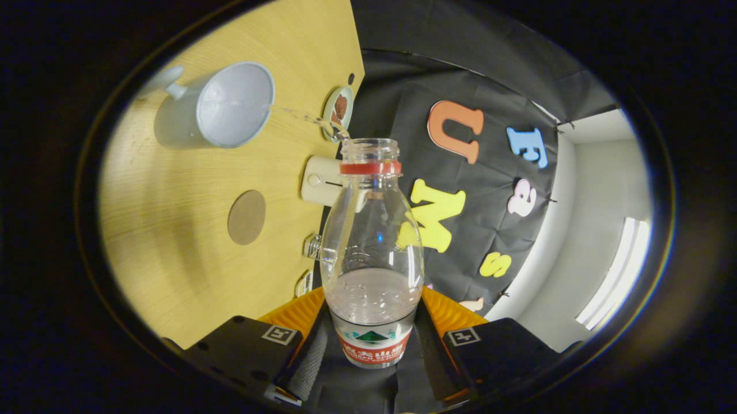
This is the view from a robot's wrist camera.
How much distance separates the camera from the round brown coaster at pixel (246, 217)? about 0.267 m
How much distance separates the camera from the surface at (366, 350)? about 0.096 m
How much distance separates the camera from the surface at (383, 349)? about 0.096 m
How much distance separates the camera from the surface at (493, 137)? about 0.774 m
